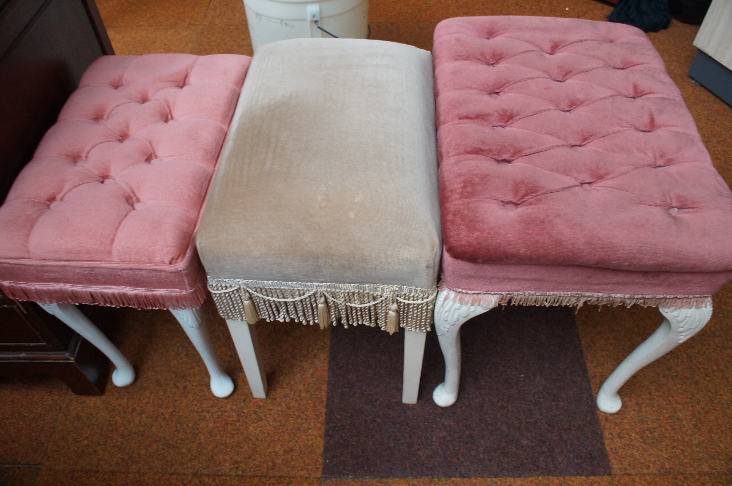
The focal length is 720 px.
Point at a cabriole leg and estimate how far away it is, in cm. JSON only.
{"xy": [653, 350], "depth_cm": 122.8}
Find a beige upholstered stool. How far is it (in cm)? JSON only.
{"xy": [328, 197], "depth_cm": 110.3}
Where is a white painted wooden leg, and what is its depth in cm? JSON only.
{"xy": [451, 342], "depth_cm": 121.9}
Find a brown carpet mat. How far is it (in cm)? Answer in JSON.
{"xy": [487, 412], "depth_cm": 139.2}
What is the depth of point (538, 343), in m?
1.495
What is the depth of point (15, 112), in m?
1.263
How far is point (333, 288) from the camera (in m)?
1.131
